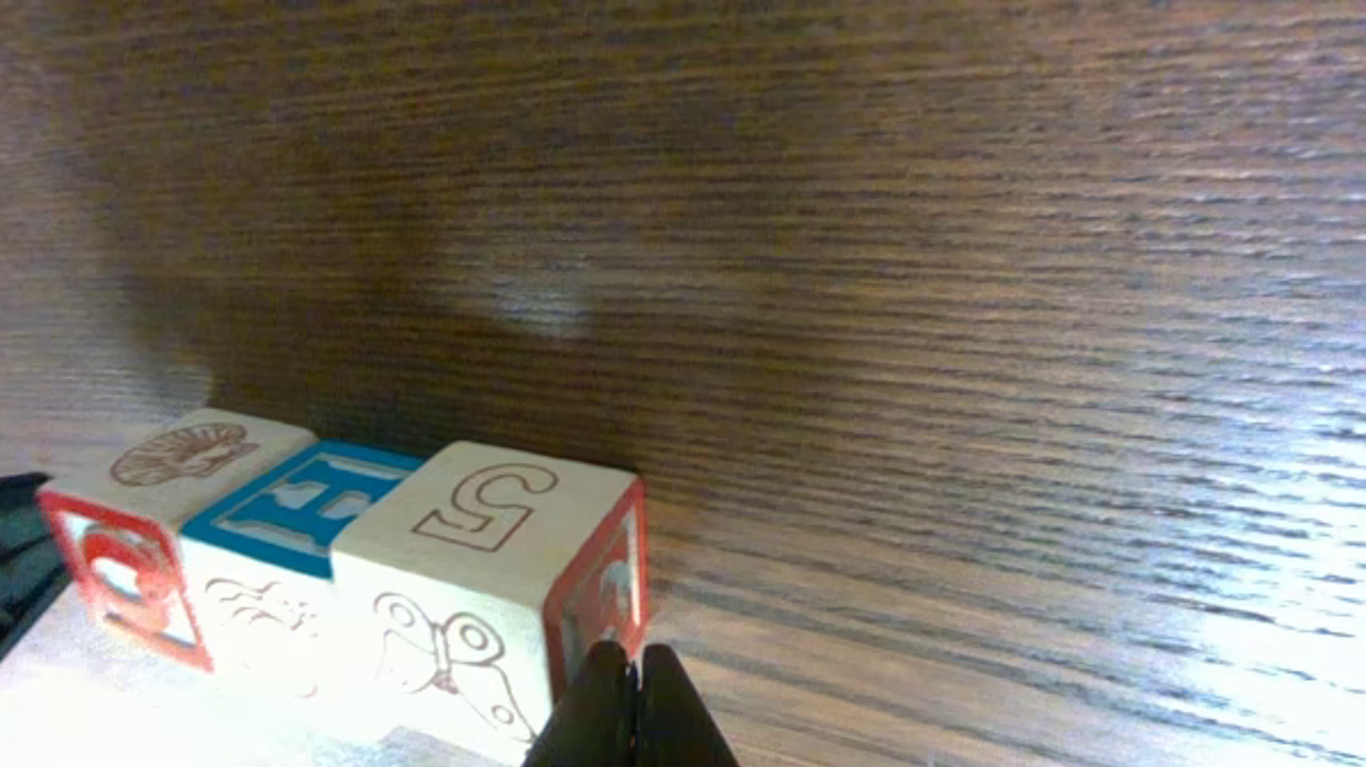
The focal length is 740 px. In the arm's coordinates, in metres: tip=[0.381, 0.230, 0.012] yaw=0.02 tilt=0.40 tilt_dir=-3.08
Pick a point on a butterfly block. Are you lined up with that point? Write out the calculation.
Butterfly block: pixel (489, 560)
Spot straight below the gripper: (680, 587)
Offset right in the picture ≈ -0.016 m
Offset up in the picture ≈ 0.018 m
Picture right, in the arm's axes = (cos(yaw), sin(yaw)) = (cos(0.02), sin(0.02)) = (1.000, 0.020)
Picture up, in the arm's axes = (-sin(yaw), cos(yaw)) = (-0.020, 1.000)
Move = offset right × picture right + offset up × picture up = -0.016 × (1.000, 0.020) + 0.018 × (-0.020, 1.000) = (-0.016, 0.018) m
Target = tip + move = (0.381, 0.230) + (-0.016, 0.018) = (0.365, 0.248) m
Length of the move = √((-0.016)² + 0.018²) = 0.024 m
Lined up (within 0.02 m)? 0.024 ≥ 0.02, so no
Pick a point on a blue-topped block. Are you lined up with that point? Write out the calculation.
Blue-topped block: pixel (277, 521)
Spot straight below the gripper: (680, 587)
Offset right in the picture ≈ -0.054 m
Offset up in the picture ≈ 0.011 m
Picture right, in the arm's axes = (cos(yaw), sin(yaw)) = (cos(0.02), sin(0.02)) = (1.000, 0.020)
Picture up, in the arm's axes = (-sin(yaw), cos(yaw)) = (-0.020, 1.000)
Move = offset right × picture right + offset up × picture up = -0.054 × (1.000, 0.020) + 0.011 × (-0.020, 1.000) = (-0.054, 0.010) m
Target = tip + move = (0.381, 0.230) + (-0.054, 0.010) = (0.327, 0.240) m
Length of the move = √((-0.054)² + 0.010²) = 0.055 m
Lined up (within 0.02 m)? 0.055 ≥ 0.02, so no
